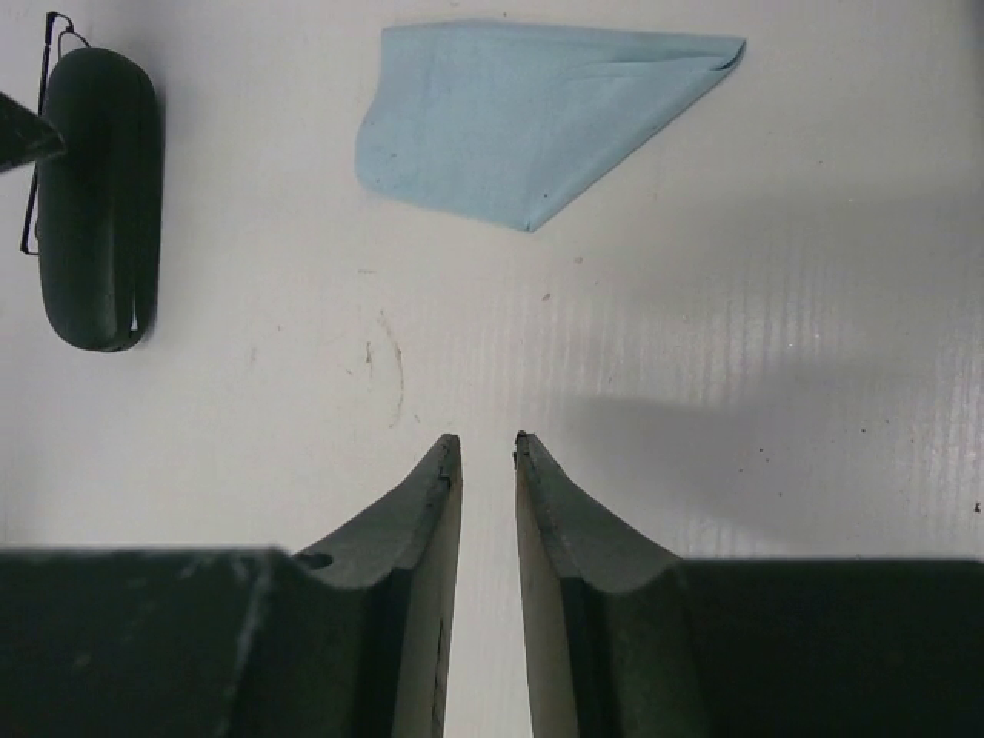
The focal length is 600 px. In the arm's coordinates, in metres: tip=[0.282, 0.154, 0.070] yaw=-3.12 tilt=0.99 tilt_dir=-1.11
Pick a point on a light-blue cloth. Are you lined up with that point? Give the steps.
Light-blue cloth: at (494, 122)
Where the gripper would land if lowered straight down: (586, 427)
Error right in the image ≈ -0.033 m
Error up in the image ≈ 0.106 m
Image right, in the arm's axes = (cos(yaw), sin(yaw)) = (cos(-3.12), sin(-3.12)) = (-1.000, -0.022)
Image up, in the arm's axes = (-sin(yaw), cos(yaw)) = (0.022, -1.000)
Move = error right · image right + error up · image up = -0.033 · (-1.000, -0.022) + 0.106 · (0.022, -1.000) = (0.035, -0.105) m
Goal = tip + move = (0.282, 0.154) + (0.035, -0.105) = (0.317, 0.049) m
Distance to move = √(0.035² + (-0.105)²) = 0.111 m
Lined up (within 0.02 m)? 0.111 ≥ 0.02, so no
